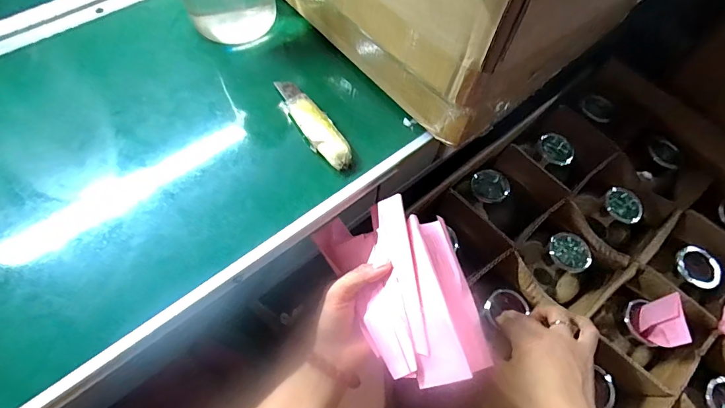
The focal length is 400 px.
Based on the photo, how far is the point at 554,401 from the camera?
34.8 cm

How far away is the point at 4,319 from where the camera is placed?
286 mm

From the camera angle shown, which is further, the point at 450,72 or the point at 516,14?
the point at 450,72

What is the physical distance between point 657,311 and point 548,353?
0.182 m

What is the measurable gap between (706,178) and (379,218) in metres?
0.510

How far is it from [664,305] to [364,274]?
0.351 metres

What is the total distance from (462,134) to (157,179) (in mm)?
850

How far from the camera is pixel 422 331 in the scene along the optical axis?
325 millimetres

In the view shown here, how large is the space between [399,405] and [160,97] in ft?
1.589

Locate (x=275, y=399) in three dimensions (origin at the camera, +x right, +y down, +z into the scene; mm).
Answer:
(-73, 163, 331)

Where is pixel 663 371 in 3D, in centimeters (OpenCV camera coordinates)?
(36.2, 20.1, 47.7)

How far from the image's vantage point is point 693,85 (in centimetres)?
58.7

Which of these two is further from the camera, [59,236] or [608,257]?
[59,236]

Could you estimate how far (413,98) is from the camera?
35.9cm

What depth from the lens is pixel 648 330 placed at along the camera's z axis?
1.519ft

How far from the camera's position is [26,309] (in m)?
0.284

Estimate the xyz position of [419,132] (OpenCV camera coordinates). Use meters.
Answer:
(0.055, -0.068, 0.379)

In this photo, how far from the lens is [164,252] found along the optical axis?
311 millimetres

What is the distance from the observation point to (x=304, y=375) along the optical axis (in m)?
0.339

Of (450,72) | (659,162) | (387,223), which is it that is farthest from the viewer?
(659,162)

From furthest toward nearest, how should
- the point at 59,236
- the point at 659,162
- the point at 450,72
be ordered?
the point at 59,236 > the point at 659,162 > the point at 450,72

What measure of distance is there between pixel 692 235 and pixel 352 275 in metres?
0.484

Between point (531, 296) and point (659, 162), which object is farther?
point (659, 162)
